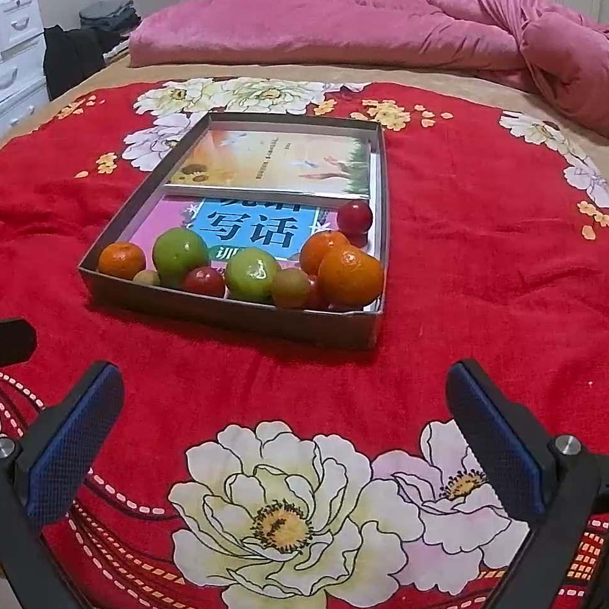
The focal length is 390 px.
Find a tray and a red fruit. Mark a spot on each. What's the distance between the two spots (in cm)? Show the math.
Tray: at (356, 328), depth ≈ 23.9 cm
Red fruit: at (204, 280), depth ≈ 25.8 cm
Gap in the image plane ≈ 10.3 cm
Depth gap = 25.8 − 23.9 = 1.9 cm
Straight-line distance = √(gap in the image plane² + depth gap²) = √(10.3² + 1.9²) = 10.5 cm
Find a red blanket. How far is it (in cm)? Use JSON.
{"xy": [265, 483], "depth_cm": 18.4}
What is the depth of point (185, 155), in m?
0.432
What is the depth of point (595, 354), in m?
0.214
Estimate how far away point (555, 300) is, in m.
0.261
